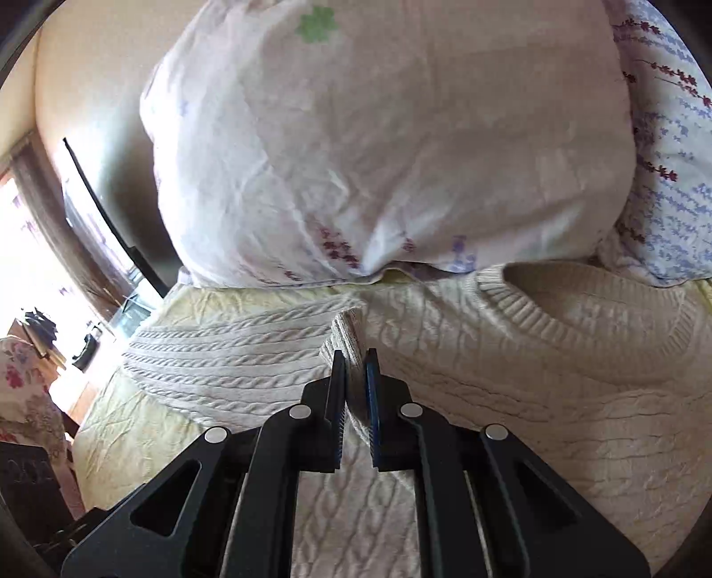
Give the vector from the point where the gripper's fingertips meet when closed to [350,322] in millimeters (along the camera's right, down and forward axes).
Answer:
(-3, -19, 8)

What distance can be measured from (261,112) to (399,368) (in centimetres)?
18.3

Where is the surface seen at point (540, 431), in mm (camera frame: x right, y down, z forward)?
(105, 81, 114)

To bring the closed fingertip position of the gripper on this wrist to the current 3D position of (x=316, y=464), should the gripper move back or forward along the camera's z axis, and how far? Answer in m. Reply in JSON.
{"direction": "back", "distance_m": 0.064}

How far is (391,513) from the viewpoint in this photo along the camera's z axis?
4.42 inches

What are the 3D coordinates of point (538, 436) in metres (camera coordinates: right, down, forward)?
(0.103, 0.084, 0.112)

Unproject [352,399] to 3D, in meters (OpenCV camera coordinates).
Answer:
(-0.001, 0.048, 0.112)

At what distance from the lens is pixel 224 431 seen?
0.067 m

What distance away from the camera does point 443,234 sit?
16.8 cm

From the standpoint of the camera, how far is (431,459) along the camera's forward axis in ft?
0.188

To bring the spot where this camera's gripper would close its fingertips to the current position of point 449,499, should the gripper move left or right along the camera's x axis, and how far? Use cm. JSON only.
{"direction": "right", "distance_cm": 2.0}

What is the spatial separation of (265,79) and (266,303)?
23.0cm

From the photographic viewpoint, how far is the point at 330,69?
10.6 cm

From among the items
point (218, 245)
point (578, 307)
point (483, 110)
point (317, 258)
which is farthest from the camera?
point (218, 245)

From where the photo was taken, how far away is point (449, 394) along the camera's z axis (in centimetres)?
15.1

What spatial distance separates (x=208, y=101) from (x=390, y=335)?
215 mm

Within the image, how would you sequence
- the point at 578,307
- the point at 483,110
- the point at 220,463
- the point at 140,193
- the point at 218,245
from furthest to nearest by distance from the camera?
1. the point at 140,193
2. the point at 218,245
3. the point at 578,307
4. the point at 483,110
5. the point at 220,463

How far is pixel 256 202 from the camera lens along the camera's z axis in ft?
0.602

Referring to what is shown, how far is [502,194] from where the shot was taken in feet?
0.441

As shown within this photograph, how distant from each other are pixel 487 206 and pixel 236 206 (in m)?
0.178

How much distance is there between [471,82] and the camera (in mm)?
97

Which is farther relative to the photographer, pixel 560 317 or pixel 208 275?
pixel 208 275

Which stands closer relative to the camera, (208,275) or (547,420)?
(547,420)

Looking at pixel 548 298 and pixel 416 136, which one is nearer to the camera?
pixel 416 136

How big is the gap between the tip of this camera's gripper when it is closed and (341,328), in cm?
2.0

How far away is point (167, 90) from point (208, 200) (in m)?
0.125

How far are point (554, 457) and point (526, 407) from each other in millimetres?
38
